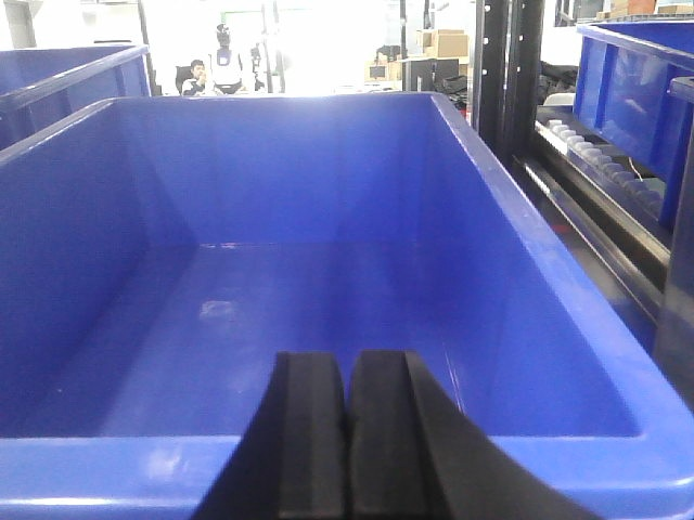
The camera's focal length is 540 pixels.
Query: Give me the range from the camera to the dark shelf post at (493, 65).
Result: 87.8 cm
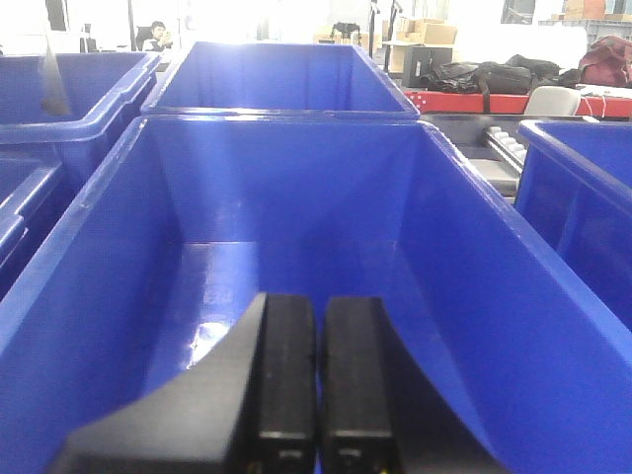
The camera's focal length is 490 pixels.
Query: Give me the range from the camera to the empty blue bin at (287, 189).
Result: 60.3 cm
